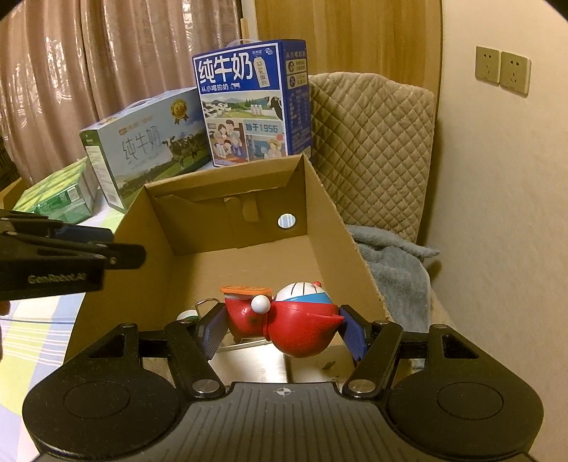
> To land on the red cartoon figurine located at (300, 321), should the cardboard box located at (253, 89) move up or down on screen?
Down
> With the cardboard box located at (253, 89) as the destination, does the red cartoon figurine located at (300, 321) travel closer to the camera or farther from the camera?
Farther
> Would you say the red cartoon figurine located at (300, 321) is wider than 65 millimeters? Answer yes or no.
No
